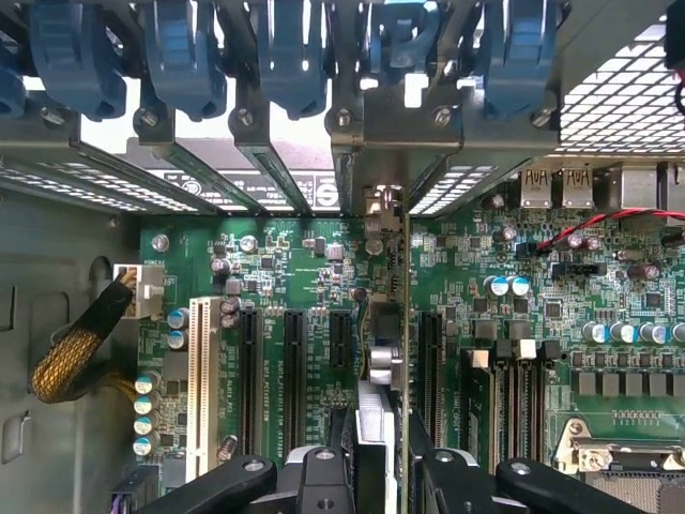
Measured from the camera, the gpu seen at (387, 322) is 12.8 cm away.
Taking depth into account, the spot at pixel (485, 65) and the gpu seen at (387, 322) are 7.6 cm apart.
Taking depth into account, the spot at pixel (361, 319) and the spot at pixel (88, 103) are 14.0 cm apart.
